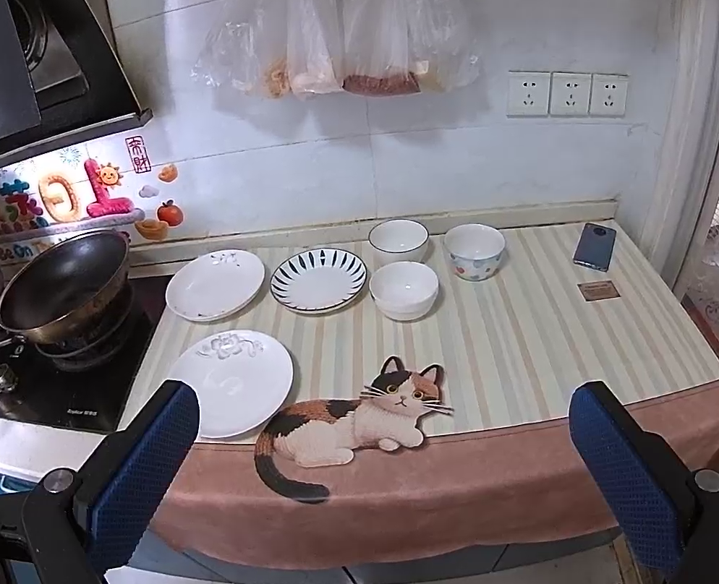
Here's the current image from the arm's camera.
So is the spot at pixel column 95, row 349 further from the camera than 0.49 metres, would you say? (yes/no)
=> Yes.
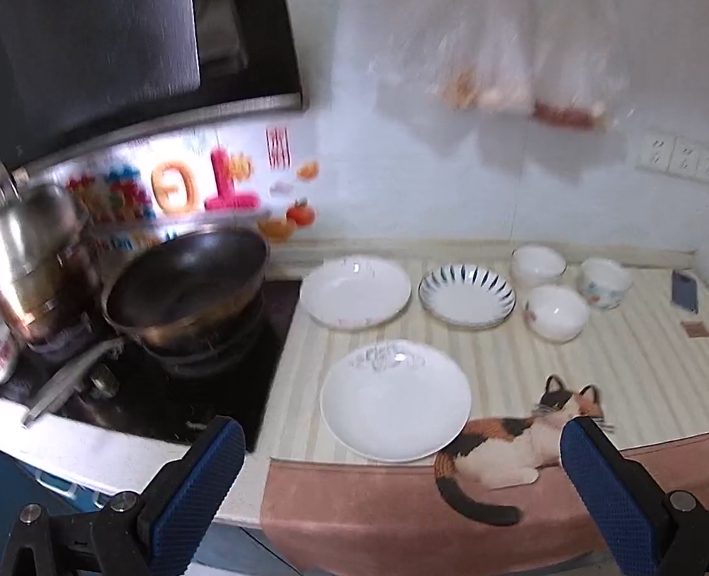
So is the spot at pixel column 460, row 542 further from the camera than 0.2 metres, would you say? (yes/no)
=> Yes.
